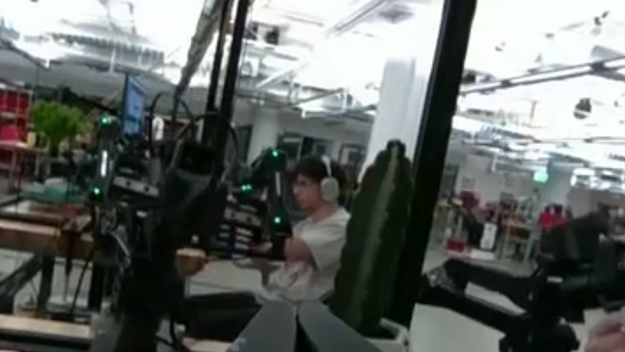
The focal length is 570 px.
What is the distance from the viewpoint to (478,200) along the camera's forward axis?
5.042 metres

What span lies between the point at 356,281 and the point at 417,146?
0.757 ft

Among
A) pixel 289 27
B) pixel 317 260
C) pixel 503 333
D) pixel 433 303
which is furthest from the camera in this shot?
pixel 289 27

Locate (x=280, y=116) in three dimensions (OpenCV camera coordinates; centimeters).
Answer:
(-28.6, -50.5, 497.3)

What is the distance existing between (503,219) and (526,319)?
4.344 meters

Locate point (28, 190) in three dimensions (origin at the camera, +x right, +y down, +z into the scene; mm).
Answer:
(-1136, 53, 2165)

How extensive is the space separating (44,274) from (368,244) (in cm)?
191.5

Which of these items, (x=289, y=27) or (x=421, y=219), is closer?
(x=421, y=219)

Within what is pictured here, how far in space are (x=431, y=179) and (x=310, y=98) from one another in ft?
13.898

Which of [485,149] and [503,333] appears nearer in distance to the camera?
[503,333]

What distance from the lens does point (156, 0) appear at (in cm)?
493.6

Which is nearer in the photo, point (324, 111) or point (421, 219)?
point (421, 219)

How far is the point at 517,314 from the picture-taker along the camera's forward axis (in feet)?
3.010

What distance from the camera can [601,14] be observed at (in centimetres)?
463.2

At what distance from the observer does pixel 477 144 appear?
504.4cm

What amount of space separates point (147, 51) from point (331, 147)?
1.827 metres

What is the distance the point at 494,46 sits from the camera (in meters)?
4.983

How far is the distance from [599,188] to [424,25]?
2010mm

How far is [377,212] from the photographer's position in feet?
2.225

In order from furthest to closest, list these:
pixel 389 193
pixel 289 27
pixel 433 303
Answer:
pixel 289 27 > pixel 433 303 > pixel 389 193

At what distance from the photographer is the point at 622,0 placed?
4.494m

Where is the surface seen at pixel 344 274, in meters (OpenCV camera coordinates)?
(0.037, 0.121, 0.697)

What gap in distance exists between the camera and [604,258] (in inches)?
30.67
